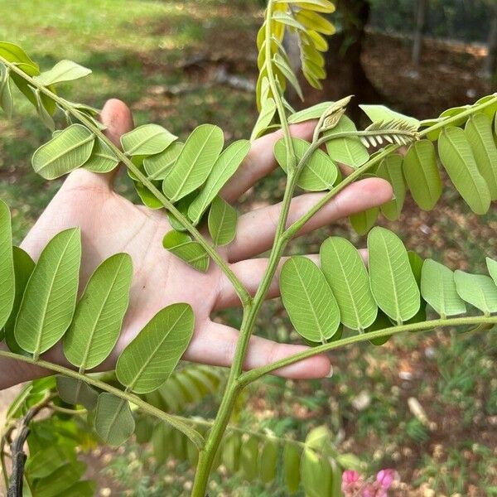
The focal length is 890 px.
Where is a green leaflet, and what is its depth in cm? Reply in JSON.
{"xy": [50, 294], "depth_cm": 37.9}
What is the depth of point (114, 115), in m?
0.466
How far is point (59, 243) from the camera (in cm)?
38.2
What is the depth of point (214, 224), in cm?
42.0
